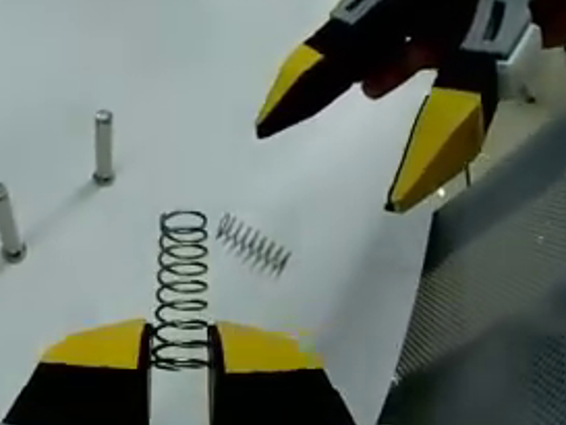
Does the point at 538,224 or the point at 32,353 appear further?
the point at 538,224

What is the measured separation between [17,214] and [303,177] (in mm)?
220

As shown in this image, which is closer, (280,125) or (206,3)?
(280,125)

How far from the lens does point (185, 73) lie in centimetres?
41.8

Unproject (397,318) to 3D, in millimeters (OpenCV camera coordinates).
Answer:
(78, 73, 285)

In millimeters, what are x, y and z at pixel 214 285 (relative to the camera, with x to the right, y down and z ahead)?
(-41, 46, 268)

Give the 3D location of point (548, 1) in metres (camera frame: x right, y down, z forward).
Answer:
(0.156, -0.104, 0.192)

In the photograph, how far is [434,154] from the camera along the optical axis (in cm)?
14.1

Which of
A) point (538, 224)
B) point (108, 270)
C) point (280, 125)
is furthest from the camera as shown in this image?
point (538, 224)

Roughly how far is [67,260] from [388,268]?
0.22 meters

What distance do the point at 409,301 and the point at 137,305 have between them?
0.18 meters

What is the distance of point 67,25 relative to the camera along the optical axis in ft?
1.43

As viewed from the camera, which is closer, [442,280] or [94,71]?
[442,280]

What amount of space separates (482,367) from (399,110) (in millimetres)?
291

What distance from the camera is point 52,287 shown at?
0.761 ft

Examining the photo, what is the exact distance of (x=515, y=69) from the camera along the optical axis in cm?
15.0

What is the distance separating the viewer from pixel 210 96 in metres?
0.40

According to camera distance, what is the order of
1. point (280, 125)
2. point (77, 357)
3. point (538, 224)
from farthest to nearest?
point (538, 224) → point (280, 125) → point (77, 357)

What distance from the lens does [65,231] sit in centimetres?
26.0

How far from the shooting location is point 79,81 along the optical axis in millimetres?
368

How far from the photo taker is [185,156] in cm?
33.8

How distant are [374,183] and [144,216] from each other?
0.637 feet

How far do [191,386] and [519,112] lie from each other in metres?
2.84
